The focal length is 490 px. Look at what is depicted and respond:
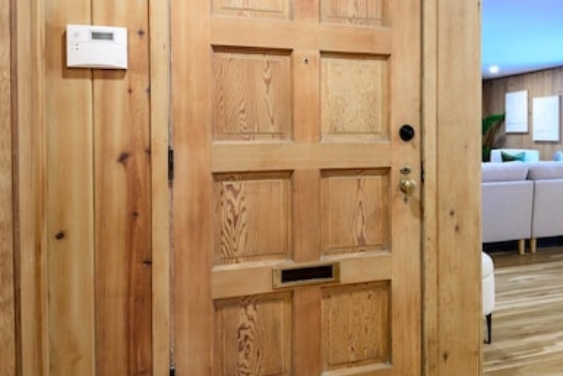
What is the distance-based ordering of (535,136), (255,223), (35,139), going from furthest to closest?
1. (535,136)
2. (255,223)
3. (35,139)

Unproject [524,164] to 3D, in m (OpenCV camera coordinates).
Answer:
(2.35, -0.22, 4.52)

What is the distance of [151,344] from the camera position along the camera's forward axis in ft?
5.67

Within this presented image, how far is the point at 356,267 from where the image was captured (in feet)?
6.07

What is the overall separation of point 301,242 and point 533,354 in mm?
1572

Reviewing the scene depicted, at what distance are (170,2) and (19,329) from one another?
1.04 meters

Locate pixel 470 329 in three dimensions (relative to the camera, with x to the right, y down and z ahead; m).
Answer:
(0.77, 0.57, 1.97)

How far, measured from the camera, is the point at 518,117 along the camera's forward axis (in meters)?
9.00

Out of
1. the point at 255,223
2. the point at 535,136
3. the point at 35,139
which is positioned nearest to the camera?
the point at 35,139

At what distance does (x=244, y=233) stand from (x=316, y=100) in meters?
0.54

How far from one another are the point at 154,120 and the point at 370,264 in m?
0.93

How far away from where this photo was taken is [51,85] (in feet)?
5.18

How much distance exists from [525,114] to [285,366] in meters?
8.55

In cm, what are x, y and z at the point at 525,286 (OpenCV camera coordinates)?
(186, 75, 362)

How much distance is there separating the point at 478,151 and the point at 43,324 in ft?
5.32

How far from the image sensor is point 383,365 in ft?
6.29

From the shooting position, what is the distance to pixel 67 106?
1596mm

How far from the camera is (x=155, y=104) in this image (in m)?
1.65

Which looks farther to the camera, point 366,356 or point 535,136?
point 535,136

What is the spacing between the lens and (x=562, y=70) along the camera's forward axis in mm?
7802

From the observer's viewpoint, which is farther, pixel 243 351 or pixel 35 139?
pixel 243 351

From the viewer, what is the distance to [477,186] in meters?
1.93
